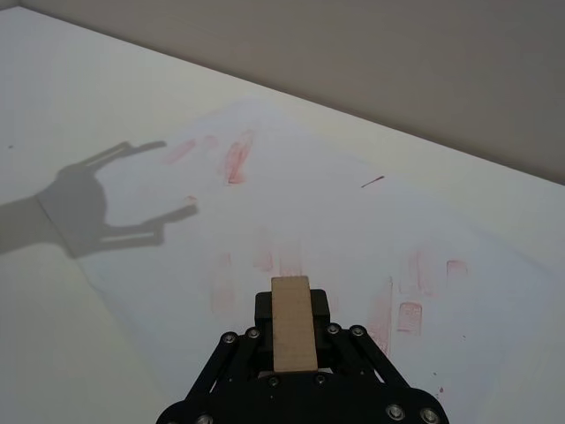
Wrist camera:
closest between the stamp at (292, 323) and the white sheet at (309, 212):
stamp
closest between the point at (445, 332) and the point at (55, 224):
point at (445, 332)
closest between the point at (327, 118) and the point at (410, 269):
point at (410, 269)
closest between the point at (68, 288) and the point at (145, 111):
point at (68, 288)
